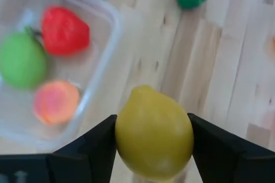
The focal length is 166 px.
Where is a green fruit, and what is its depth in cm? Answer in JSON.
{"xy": [21, 59], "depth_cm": 18.3}
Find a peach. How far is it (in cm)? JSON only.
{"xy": [56, 101], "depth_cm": 18.6}
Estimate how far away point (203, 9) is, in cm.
28.4
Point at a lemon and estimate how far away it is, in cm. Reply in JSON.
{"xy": [153, 133], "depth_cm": 7.9}
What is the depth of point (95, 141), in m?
0.07
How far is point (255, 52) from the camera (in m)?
0.29
